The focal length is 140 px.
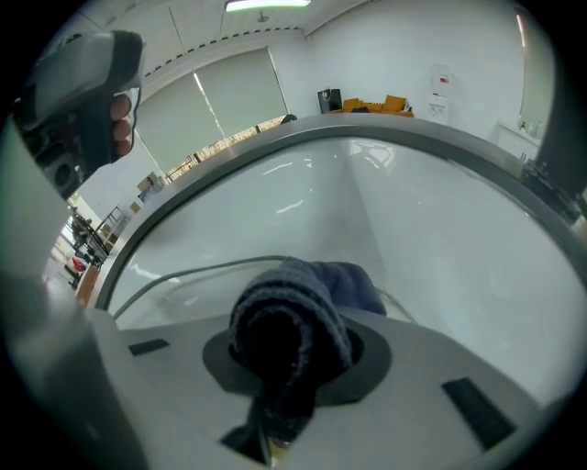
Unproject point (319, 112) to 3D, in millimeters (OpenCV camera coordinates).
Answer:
(507, -3146, 2884)

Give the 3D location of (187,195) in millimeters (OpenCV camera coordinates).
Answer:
(-113, -39, 114)

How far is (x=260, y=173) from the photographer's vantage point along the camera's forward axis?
13.2cm

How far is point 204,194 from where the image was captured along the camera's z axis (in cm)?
12.0

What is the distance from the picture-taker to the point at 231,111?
2269mm

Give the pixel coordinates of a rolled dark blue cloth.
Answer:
[302, 302]

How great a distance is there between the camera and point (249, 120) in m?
2.563

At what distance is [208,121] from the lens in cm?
217.3

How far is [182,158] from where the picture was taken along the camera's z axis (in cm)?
235.7

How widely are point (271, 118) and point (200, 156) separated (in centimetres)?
194.1

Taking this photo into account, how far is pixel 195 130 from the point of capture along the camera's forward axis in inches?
85.13

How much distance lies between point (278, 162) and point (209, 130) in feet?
12.037

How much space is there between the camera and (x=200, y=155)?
264.2 centimetres
